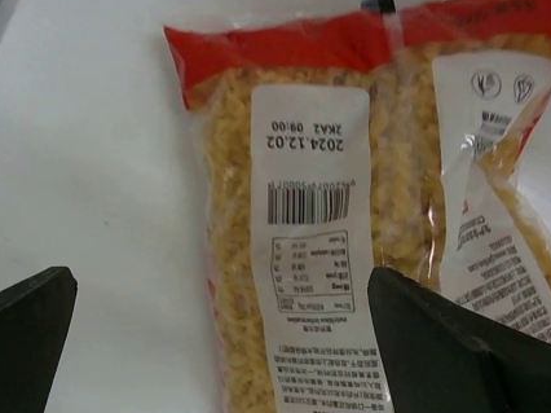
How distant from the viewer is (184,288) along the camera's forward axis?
9.79 inches

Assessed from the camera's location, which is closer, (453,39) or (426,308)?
(426,308)

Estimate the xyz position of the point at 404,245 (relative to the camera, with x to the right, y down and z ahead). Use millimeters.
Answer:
(45, 14, 180)

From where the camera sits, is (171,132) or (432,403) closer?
(432,403)

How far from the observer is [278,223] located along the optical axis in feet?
0.633

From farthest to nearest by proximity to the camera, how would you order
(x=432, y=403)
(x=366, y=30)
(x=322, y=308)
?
(x=366, y=30)
(x=322, y=308)
(x=432, y=403)

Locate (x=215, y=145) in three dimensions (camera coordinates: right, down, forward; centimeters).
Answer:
(-2.5, -2.5, 20.9)

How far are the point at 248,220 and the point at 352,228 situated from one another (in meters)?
0.041

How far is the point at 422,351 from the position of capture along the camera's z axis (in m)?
0.110

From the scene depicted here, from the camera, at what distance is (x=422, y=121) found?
0.608ft

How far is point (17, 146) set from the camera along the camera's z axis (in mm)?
244

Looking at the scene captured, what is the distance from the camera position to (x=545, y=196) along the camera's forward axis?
0.829 feet

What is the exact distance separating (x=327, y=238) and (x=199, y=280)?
8.8 cm

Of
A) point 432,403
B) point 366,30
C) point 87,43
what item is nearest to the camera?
point 432,403

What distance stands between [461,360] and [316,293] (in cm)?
9.6

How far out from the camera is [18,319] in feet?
0.348

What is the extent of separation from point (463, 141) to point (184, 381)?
172mm

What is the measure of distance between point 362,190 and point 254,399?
9.9 cm

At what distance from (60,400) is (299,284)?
151 mm

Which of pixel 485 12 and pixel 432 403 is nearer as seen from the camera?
pixel 432 403

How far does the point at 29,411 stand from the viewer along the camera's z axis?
11.1 centimetres

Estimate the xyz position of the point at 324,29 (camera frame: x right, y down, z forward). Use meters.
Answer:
(0.020, -0.073, 0.214)

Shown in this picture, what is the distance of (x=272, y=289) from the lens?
192 mm
